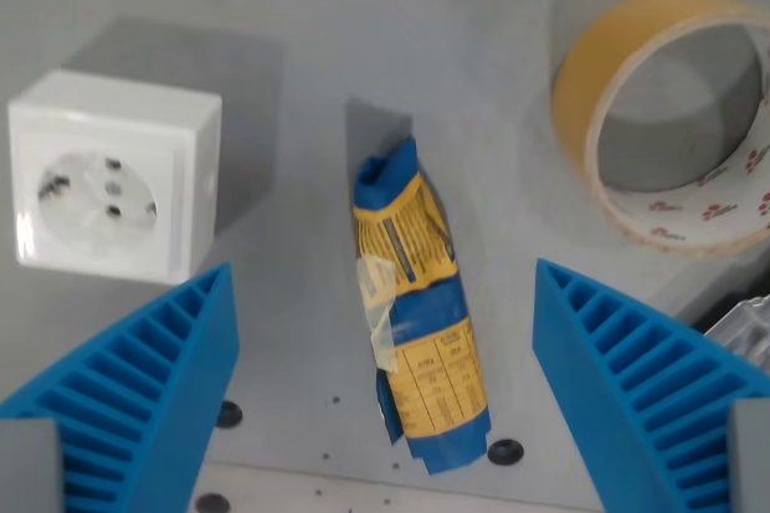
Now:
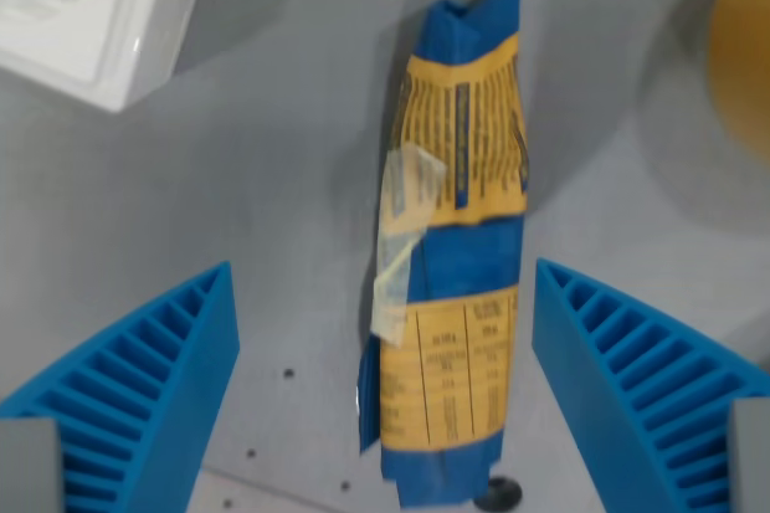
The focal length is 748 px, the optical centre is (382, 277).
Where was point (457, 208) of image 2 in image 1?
[410, 281]
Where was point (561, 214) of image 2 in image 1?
[490, 260]
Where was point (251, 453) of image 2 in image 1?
[325, 456]
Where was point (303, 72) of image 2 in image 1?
[294, 214]
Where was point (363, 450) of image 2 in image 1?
[394, 441]
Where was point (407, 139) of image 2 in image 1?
[364, 252]
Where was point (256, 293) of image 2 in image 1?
[301, 353]
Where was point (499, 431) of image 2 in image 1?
[484, 411]
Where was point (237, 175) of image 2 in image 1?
[269, 284]
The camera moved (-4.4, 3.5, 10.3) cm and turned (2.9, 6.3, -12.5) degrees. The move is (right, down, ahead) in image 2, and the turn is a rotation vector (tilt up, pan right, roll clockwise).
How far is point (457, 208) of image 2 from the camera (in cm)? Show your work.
In image 1: (410, 281)
Lens distortion: small
With the camera's turn undone = (410, 281) rotated by (-2.9, -6.3, 12.5) degrees = (323, 316)
Disparity in x = 323 - 457 = -134 px
Pixels from centre = 323 - 382 = -59 px
Depth = (focal length · move right - pixels from centre · move ahead) / disparity = (748 · (-4.4) - (-59) · 10.3) / (-134) = (-3291.2 - (-607.7)) / (-134) = -2683.5 / (-134) = 20.0 cm
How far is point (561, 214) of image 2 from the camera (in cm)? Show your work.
In image 1: (490, 260)
Lens distortion: small
With the camera's turn undone = (490, 260) rotated by (-2.9, -6.3, 12.5) degrees = (405, 312)
Disparity in x = 405 - 561 = -156 px
Pixels from centre = 405 - 382 = 23 px
Depth = (focal length · move right - pixels from centre · move ahead) / disparity = (748 · (-4.4) - 23 · 10.3) / (-156) = (-3291.2 - 236.9) / (-156) = -3528.1 / (-156) = 22.6 cm
